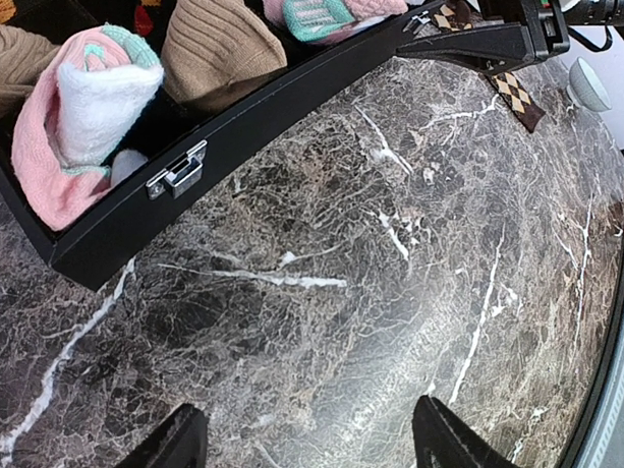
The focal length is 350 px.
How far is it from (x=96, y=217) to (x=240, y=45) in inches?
4.45

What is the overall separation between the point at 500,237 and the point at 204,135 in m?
0.275

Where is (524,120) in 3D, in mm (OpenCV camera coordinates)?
(270, -143, 372)

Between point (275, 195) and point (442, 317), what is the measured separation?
0.151m

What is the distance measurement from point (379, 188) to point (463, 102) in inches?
6.85

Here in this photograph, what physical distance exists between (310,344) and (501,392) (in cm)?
18.2

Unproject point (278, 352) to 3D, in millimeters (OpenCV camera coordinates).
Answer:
(-19, 69, 196)

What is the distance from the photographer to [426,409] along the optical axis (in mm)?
83

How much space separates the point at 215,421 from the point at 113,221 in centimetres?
12.3

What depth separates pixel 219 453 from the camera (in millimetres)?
166

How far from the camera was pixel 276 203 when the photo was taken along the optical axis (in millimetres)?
222

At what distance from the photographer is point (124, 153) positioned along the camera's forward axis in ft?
0.491

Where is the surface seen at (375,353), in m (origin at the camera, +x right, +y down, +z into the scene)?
(0.042, 0.078, 0.218)

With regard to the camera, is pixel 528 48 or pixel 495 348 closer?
pixel 528 48

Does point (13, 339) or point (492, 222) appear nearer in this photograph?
point (13, 339)

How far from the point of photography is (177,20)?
149mm

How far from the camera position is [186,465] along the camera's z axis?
0.075 meters

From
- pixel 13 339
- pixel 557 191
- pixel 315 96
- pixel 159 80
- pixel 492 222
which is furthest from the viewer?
pixel 557 191

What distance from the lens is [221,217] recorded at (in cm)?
20.7

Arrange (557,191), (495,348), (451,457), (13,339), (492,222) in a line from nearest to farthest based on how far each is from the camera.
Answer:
(451,457), (13,339), (495,348), (492,222), (557,191)

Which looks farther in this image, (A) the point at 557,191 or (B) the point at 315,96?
(A) the point at 557,191

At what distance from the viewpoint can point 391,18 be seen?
0.207 m

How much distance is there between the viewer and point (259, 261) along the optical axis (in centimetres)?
20.8
